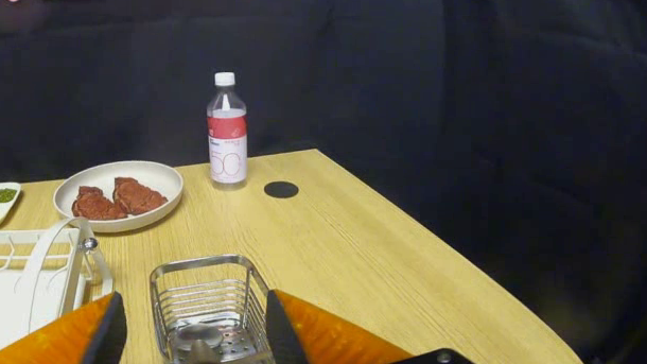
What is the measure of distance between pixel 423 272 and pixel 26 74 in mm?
702

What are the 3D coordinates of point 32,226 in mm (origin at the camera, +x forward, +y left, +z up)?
(342, 376, -80)

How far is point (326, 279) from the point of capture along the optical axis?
0.347 metres

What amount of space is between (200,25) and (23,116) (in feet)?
1.276

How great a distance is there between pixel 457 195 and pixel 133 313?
0.726m

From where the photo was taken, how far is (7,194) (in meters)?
0.379

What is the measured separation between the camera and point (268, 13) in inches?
22.88

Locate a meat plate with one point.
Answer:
(119,196)

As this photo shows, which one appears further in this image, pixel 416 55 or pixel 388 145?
pixel 388 145

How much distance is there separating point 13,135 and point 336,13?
70.7 cm

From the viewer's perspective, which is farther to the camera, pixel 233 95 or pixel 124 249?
pixel 233 95

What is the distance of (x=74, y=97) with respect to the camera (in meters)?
0.479

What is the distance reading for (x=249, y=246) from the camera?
0.389 metres

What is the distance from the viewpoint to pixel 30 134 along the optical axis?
462 millimetres

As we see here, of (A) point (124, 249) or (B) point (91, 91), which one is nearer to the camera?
(A) point (124, 249)

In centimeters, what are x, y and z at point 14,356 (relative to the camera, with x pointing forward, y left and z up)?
(6.4, 8.8, -7.0)

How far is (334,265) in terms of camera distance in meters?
0.370

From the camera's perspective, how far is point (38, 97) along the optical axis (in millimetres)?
443
